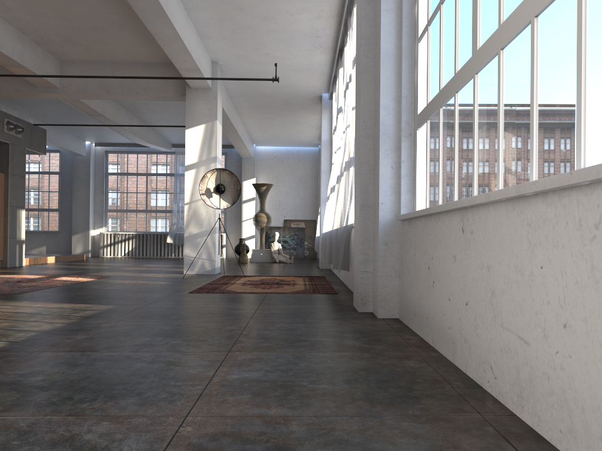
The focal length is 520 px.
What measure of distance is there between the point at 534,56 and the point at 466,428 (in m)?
1.46

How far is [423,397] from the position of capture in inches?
86.0

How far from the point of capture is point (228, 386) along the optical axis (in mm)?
2312

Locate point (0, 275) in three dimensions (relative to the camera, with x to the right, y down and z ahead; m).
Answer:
(-5.43, 0.65, 8.78)

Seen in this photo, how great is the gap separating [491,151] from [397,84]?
2037 millimetres

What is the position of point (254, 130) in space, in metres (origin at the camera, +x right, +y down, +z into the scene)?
(-2.09, -3.23, 15.80)

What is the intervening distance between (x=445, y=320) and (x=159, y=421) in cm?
169

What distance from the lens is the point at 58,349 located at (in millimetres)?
3060

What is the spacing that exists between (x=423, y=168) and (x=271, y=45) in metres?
5.80

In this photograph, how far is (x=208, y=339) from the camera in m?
3.41

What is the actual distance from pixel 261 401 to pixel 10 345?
1.95m

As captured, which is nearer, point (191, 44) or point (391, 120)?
point (391, 120)

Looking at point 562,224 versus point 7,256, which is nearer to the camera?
point 562,224

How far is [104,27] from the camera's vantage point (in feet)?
26.8

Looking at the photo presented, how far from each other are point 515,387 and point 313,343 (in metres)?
1.55

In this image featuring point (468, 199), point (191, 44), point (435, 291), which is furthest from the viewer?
point (191, 44)

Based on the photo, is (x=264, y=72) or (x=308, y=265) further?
(x=308, y=265)

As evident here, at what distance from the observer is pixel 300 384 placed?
7.71ft

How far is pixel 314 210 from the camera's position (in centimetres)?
1869

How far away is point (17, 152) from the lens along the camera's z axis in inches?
460

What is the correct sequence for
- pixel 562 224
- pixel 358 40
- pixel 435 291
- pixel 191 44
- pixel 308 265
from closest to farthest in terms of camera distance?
1. pixel 562 224
2. pixel 435 291
3. pixel 358 40
4. pixel 191 44
5. pixel 308 265

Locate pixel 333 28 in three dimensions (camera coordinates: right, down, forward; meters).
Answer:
(0.15, -3.26, 8.13)

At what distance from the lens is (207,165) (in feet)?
31.8
